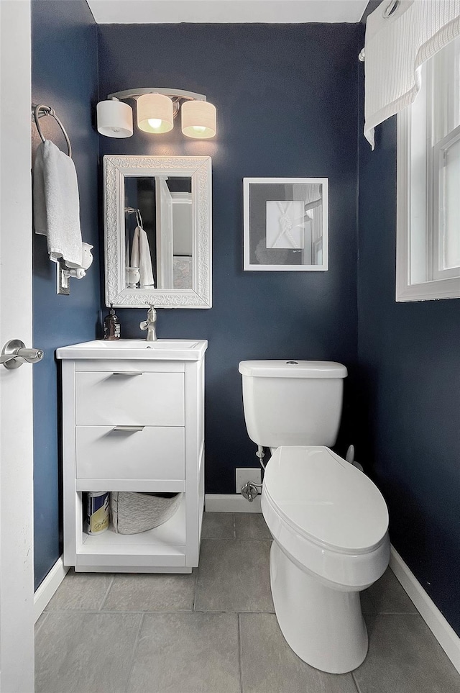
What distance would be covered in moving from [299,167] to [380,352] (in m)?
0.96

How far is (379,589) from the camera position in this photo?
1415 mm

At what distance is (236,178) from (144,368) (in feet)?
3.46

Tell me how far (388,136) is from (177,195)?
0.94m

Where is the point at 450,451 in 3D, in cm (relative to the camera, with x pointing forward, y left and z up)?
(114, -64, -30)

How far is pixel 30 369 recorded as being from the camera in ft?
2.55

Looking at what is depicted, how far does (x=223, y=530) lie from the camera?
5.84ft

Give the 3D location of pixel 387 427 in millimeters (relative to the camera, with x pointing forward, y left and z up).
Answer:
(1583, -634, -323)

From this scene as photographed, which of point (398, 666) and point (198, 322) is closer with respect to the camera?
point (398, 666)

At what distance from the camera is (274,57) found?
6.14ft

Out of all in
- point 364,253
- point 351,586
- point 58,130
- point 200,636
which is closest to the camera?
point 351,586

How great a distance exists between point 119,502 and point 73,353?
0.64 m

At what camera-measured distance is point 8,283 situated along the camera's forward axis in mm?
693

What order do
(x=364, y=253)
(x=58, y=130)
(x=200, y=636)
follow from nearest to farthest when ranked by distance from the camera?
(x=200, y=636) → (x=58, y=130) → (x=364, y=253)

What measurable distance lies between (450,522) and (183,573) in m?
0.95

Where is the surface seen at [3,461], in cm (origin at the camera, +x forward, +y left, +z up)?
(69, 40, -20)

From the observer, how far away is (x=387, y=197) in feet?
5.18

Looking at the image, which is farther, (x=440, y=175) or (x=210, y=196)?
(x=210, y=196)

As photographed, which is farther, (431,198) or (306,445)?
(306,445)

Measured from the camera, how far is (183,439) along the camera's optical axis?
4.75 feet

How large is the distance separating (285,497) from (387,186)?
4.10 feet

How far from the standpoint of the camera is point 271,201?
187cm

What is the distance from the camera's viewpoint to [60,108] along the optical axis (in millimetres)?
1479
